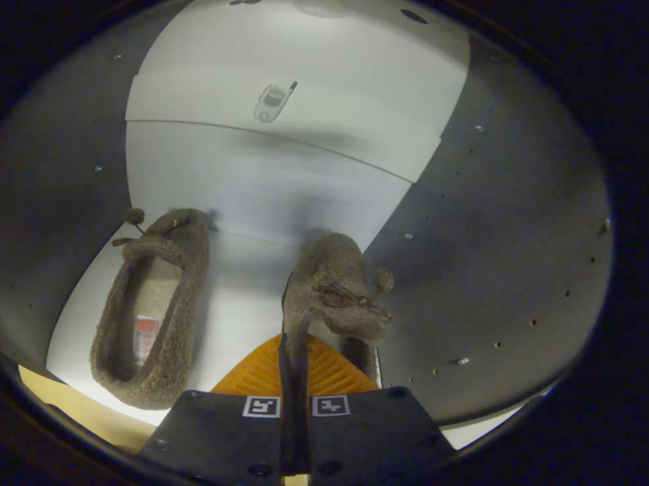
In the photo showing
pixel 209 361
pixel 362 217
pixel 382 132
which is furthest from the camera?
pixel 362 217

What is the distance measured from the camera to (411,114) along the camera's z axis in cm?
16.8

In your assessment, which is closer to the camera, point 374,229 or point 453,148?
point 453,148

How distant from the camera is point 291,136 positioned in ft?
0.60

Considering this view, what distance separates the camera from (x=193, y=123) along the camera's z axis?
0.16 m

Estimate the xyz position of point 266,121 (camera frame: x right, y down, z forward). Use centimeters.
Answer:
(-4.8, -12.9, 16.9)

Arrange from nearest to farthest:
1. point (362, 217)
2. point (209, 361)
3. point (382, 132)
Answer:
point (209, 361)
point (382, 132)
point (362, 217)

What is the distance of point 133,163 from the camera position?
0.17 metres

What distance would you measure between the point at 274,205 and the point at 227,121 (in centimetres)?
11.9

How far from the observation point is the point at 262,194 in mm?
229

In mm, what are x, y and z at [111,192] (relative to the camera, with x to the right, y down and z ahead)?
(-242, -73, 161)

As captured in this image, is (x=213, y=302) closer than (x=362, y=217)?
Yes

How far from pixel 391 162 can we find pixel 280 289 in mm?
190

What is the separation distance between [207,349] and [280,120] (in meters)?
0.23

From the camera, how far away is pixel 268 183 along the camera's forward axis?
0.22 metres

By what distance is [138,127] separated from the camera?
138mm

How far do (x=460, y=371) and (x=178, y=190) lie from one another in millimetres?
330

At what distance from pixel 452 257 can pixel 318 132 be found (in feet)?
0.55

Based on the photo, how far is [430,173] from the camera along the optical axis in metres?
0.20

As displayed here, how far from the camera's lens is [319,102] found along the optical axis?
0.16 meters

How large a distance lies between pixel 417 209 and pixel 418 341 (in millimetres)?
143

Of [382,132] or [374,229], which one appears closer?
[382,132]

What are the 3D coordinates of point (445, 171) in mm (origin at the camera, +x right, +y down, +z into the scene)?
(115, -76, 175)
